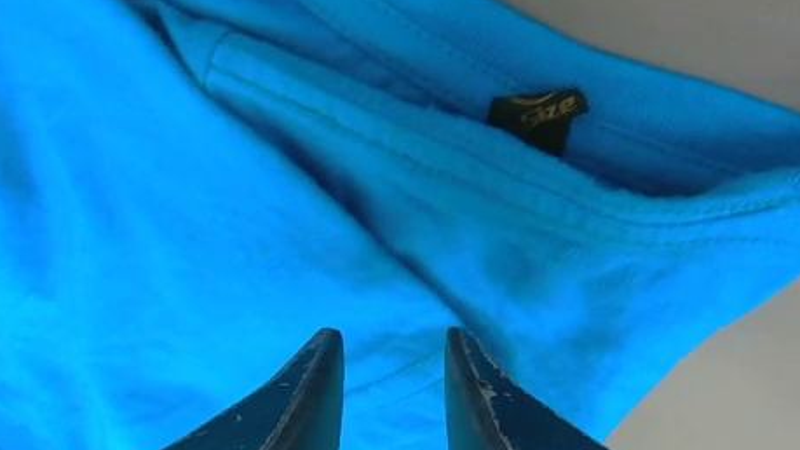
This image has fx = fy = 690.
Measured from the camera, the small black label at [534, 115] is 136 mm away.
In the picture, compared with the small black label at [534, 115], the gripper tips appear lower.
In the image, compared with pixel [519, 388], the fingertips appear higher.
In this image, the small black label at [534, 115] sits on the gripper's right.
